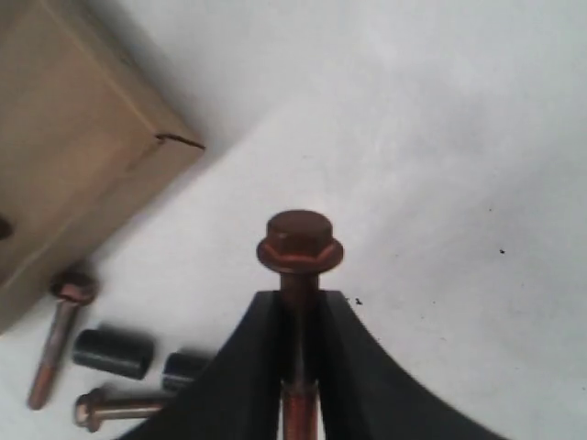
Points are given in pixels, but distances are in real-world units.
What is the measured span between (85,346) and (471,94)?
0.216 meters

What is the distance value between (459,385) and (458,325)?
0.029 meters

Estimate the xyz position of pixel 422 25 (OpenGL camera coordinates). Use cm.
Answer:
(5.8, 7.9, -20.5)

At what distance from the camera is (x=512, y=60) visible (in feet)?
0.667

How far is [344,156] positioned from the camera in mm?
215

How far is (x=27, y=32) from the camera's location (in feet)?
0.718

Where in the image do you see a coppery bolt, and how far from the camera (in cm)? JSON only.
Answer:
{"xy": [301, 243], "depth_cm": 9.7}

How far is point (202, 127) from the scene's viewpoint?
0.719ft

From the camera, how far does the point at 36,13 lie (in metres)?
0.217

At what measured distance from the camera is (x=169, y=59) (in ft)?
0.712

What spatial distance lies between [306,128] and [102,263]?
0.123 m

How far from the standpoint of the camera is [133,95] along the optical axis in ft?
0.588

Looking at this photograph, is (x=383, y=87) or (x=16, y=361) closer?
(x=383, y=87)

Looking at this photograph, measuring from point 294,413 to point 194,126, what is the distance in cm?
14.9

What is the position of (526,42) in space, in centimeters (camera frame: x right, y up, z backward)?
(10.3, 7.0, -20.2)

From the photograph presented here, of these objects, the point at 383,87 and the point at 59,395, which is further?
the point at 59,395

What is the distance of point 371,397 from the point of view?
7.0 cm
